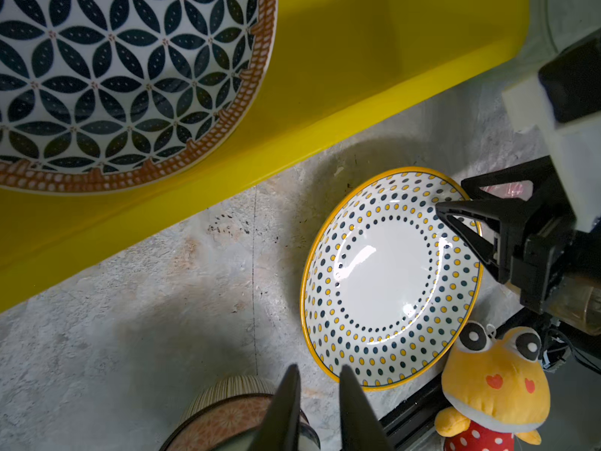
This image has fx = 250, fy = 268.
Check whether the dotted plate at (393,274) lies right of the TCP. (Y/N) Y.
